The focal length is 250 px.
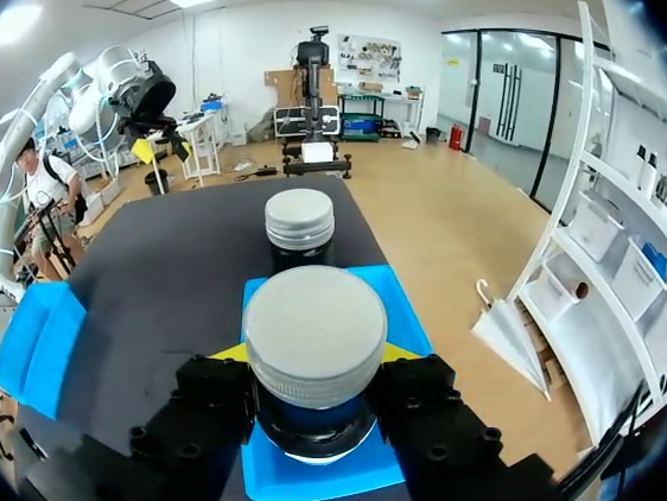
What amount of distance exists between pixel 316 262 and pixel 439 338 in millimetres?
1186

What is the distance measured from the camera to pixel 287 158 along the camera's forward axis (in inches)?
105.70

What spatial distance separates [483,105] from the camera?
289.3 centimetres

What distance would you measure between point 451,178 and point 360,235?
2694 mm

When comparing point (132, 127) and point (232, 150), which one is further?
point (232, 150)

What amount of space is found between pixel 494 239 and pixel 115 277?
225.4 cm

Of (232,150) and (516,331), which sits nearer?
(516,331)

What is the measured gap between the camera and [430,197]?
7.359ft

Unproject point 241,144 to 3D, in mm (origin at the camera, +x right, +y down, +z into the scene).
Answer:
(-1439, -1676, 3520)

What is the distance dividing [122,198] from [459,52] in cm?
550.8

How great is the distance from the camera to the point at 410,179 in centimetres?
254.7

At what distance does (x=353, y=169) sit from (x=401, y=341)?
2657 mm

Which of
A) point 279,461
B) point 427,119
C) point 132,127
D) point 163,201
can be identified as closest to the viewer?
point 279,461

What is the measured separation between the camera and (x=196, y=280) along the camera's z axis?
14.12 inches

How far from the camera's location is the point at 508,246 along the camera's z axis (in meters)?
1.69

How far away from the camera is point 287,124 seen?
126.16 inches

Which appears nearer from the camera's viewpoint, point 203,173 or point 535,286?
point 535,286

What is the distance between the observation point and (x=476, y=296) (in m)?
1.32

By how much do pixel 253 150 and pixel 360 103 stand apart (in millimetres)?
1865

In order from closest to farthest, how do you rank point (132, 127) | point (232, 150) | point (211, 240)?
point (132, 127), point (211, 240), point (232, 150)

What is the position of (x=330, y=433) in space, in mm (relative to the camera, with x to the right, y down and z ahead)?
(-1, 70, 78)

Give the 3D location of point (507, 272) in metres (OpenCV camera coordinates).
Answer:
(1.232, 0.157, 1.467)

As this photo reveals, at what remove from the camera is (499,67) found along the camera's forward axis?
2.27 meters
